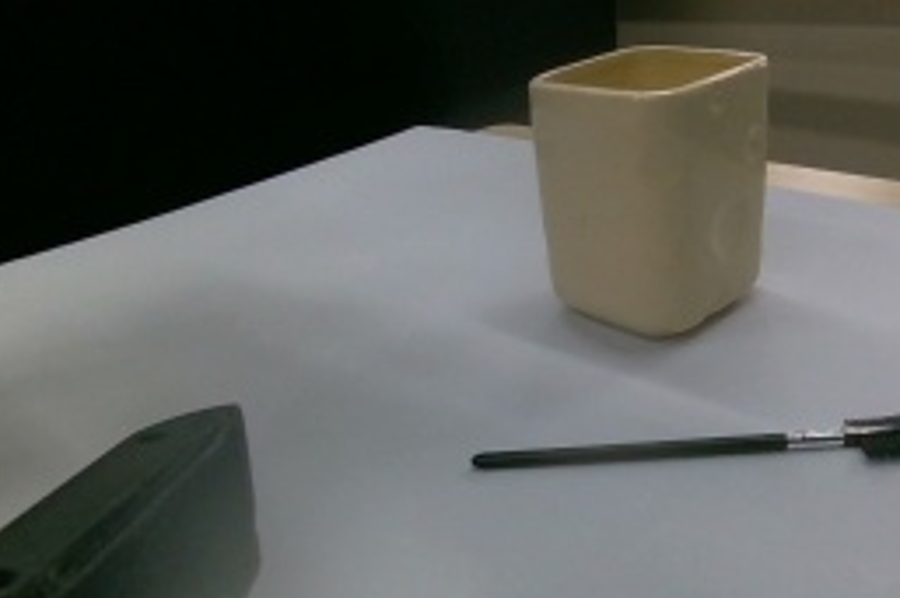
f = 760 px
Measure how far the thin brush at (698,445) and the cup at (653,187) are from each other.
=> ~0.103 m.
Measure the width of the cup from the image.
=> ~0.099 m.
Work out how far the cup is from the camera's viewpoint.
=> ~0.298 m.
